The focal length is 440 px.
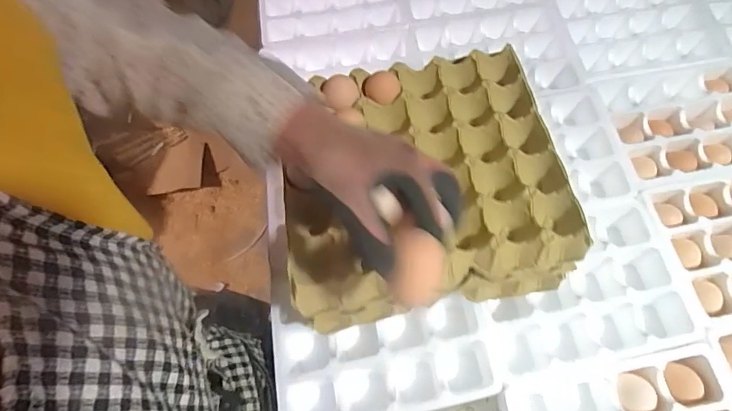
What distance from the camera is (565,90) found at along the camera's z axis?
63.2cm

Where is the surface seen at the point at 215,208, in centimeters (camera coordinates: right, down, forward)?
(-52.0, 0.8, 164.6)

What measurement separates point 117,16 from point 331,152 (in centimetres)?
18.1

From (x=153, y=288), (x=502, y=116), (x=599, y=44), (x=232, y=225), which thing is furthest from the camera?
(x=232, y=225)

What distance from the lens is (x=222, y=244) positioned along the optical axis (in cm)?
160.1

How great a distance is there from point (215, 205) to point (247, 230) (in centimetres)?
17.0

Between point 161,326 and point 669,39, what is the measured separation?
0.790 metres

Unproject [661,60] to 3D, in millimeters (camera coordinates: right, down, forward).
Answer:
(462, -227, 638)

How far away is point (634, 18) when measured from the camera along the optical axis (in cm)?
67.6

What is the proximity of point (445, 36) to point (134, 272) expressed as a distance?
0.575 m

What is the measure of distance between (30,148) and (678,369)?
24.67 inches

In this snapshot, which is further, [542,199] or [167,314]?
[542,199]

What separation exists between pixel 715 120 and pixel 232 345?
2.348ft

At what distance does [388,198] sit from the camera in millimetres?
321

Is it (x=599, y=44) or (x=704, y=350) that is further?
(x=599, y=44)

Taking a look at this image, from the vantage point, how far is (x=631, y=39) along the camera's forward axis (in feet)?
2.166

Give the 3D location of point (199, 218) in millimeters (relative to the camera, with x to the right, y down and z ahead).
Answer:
(-577, 43, 1654)

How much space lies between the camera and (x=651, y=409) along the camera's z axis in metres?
0.454

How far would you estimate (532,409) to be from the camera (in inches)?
19.80

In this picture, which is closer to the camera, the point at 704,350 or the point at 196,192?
the point at 704,350

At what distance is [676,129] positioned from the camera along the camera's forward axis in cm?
60.2

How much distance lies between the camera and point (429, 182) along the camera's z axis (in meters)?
0.322

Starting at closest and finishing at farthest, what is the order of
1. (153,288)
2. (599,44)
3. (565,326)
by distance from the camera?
1. (153,288)
2. (565,326)
3. (599,44)
